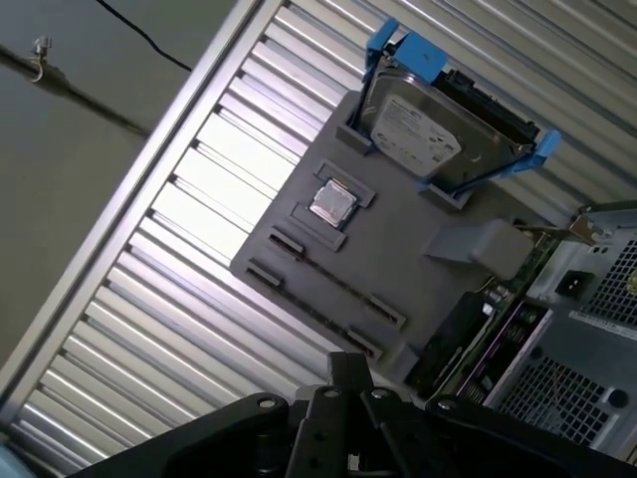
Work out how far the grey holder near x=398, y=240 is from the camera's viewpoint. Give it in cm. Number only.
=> 36.3
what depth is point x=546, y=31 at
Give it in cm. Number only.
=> 36.8
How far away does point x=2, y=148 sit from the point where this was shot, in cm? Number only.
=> 105.8
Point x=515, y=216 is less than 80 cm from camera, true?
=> Yes.
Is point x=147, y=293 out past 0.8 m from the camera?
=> No.
